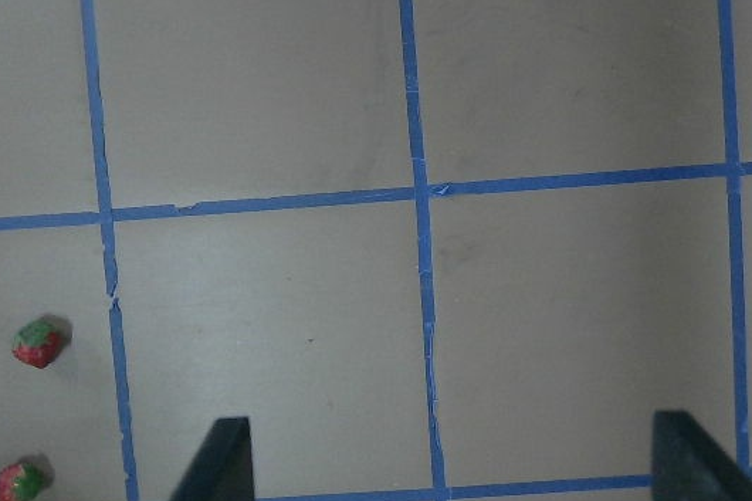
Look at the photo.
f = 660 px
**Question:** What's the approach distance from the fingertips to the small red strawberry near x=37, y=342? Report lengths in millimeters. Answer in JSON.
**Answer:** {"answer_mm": 324}

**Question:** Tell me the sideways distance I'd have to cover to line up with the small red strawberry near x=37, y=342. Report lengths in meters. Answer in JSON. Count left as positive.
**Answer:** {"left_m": 0.287}

